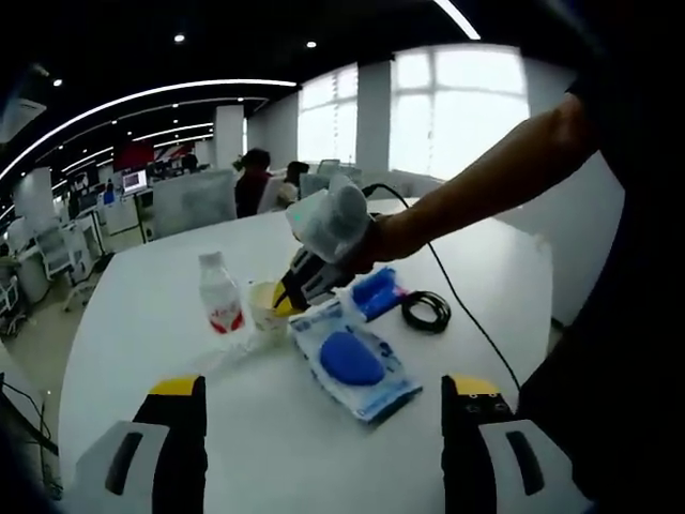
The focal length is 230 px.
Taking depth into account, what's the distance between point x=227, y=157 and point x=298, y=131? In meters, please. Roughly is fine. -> Approx. 1.90 m
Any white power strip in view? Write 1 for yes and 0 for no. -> 0
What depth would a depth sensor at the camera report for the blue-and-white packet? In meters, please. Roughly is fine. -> Approx. 0.31 m
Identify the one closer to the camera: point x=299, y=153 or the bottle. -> The bottle
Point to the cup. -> x=261, y=310
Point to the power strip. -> This photo doesn't show any power strip.
